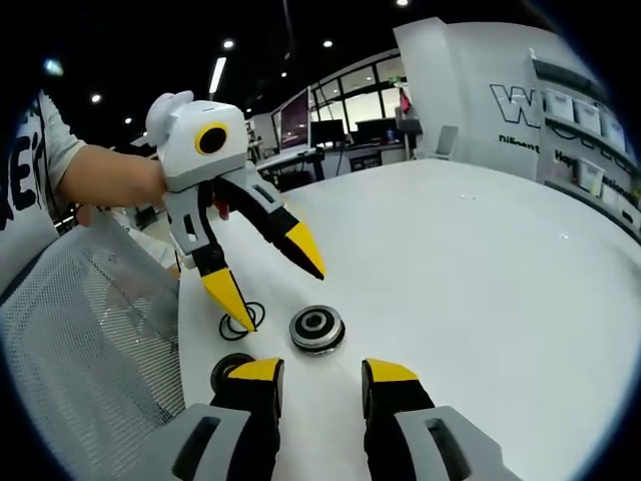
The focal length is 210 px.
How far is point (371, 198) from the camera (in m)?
0.46
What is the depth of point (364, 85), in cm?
272.7
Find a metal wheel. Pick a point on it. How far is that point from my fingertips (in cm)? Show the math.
Where the fingertips would meet: pixel (328, 353), depth ≈ 12.5 cm
Metal wheel: pixel (317, 329), depth ≈ 15.3 cm
Ahead = object depth - fingertip depth = 15.3 - 12.5 = 2.8 cm
Right of the fingertips ≈ -0.7 cm
Down from the fingertips ≈ -0.7 cm
Distance = √(ahead² + right² + down²) = √(2.8² + (-0.7)² + (-0.7)²) = 3.0 cm
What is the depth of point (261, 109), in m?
4.27
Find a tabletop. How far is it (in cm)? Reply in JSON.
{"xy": [481, 261], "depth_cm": 21.2}
